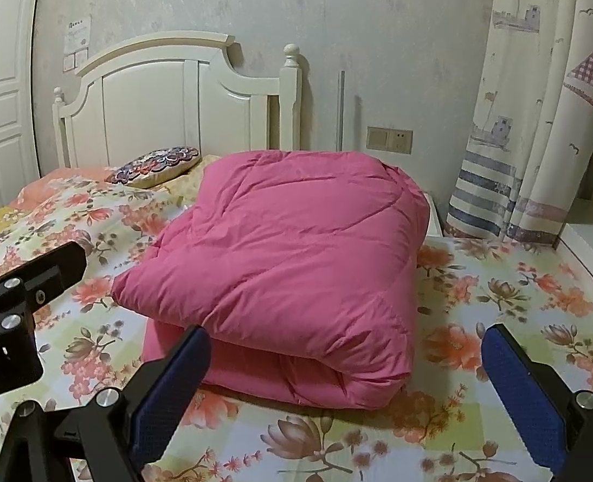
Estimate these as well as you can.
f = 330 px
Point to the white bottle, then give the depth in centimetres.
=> I can't tell, because I don't see any white bottle.
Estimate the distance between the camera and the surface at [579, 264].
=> It's roughly 41.3 cm from the lens.
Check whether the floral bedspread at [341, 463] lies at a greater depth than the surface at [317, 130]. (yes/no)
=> No.
